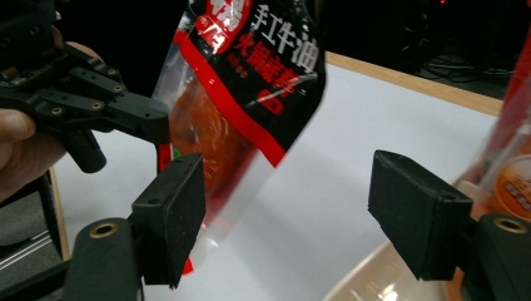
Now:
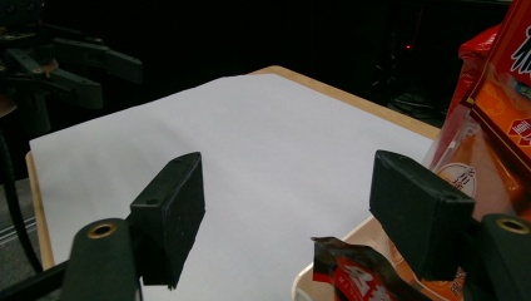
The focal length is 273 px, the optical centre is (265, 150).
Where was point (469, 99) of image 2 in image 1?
out of view
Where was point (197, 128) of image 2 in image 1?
hidden
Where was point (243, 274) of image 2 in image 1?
[265, 288]
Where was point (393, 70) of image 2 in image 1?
[426, 31]
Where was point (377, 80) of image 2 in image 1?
[407, 45]
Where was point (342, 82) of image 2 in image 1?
[368, 51]
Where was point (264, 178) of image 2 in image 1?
[284, 174]
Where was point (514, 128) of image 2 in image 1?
out of view
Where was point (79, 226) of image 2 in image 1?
hidden
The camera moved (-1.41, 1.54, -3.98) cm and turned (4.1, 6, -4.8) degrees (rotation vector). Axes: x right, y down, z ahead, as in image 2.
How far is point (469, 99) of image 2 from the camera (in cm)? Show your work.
Same point in image 1: out of view, so can't triangulate
Depth by eye ≈ 20.6 cm
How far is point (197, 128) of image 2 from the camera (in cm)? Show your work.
Same point in image 1: hidden, so can't triangulate
Depth by eye ≈ 48.2 cm
